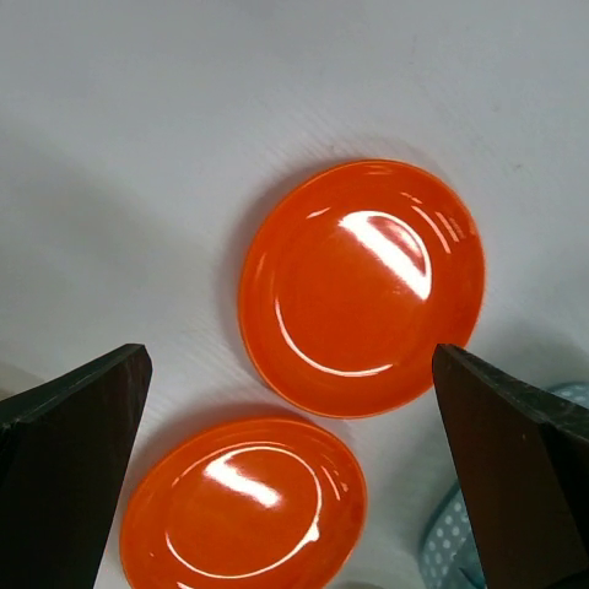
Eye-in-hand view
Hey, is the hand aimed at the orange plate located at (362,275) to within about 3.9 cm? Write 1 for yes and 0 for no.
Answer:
0
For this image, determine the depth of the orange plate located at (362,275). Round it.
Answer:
28 cm
